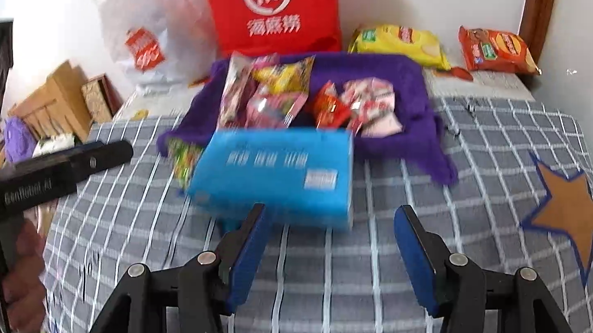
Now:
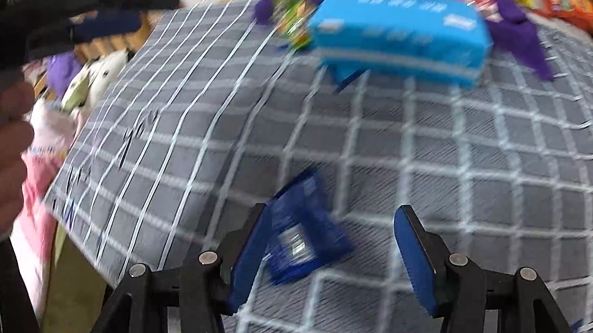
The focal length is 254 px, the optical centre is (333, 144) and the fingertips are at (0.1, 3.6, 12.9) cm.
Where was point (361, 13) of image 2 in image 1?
[227, 182]
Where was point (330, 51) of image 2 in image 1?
[211, 212]
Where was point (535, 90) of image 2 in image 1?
[426, 209]
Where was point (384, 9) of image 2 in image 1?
[248, 172]
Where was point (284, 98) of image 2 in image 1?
[185, 256]
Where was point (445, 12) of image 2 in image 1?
[307, 167]
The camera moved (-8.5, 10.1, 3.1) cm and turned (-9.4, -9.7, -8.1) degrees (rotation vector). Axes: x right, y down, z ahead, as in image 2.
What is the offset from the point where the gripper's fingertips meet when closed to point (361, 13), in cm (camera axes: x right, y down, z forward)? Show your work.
In image 1: (227, 182)
Lens distortion: too large to triangulate
Depth ≈ 19.9 cm
Right of the camera ≈ 2.5 cm
Down from the camera ≈ -11.4 cm
From the fingertips = (right, down, depth) − fingertips = (2.5, -11.4, 19.9) − (0.1, 3.6, 12.9) = (2.4, -15.0, 7.0) cm
Between the fingers? no
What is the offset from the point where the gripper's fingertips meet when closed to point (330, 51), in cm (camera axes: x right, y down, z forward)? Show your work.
In image 1: (211, 212)
Lens distortion: too large to triangulate
Depth ≈ 22.5 cm
Right of the camera ≈ -0.2 cm
Down from the camera ≈ -8.7 cm
From the fingertips = (right, down, depth) − fingertips = (-0.2, -8.7, 22.5) − (0.1, 3.6, 12.9) = (-0.3, -12.3, 9.6) cm
Between the fingers? no
